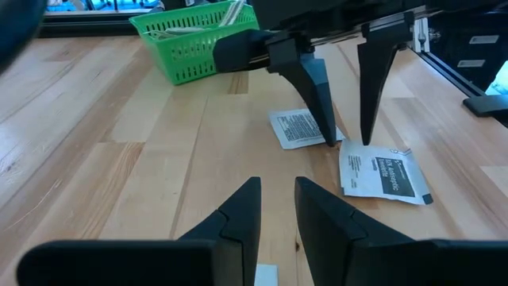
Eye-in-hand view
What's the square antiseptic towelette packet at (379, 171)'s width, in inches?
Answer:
2.4 inches.
